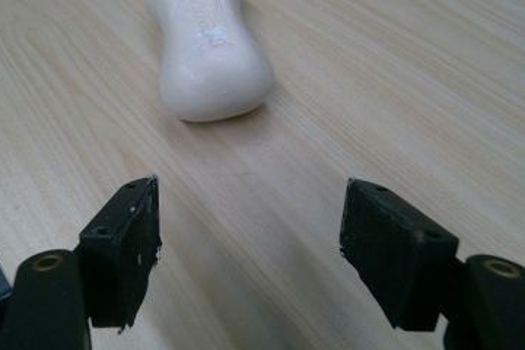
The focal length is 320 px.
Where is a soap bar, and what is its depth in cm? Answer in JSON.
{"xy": [213, 61], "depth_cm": 13.1}
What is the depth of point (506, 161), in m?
0.143
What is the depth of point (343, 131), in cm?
15.0
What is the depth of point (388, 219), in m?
0.075
